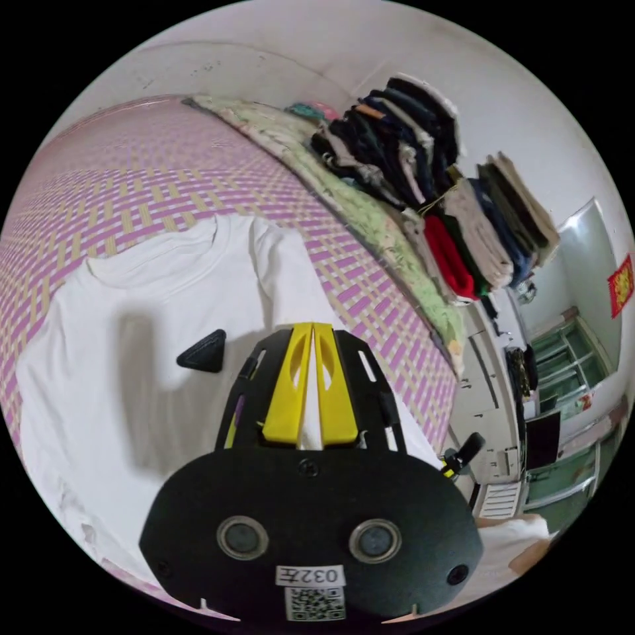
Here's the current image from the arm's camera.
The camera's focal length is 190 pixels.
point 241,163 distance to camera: 314 millimeters
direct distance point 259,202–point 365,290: 248 millimeters
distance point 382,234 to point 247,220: 304 millimeters
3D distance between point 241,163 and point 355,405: 512 millimeters
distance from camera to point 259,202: 282 millimeters
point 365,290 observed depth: 324 millimeters
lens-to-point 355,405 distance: 71 millimeters
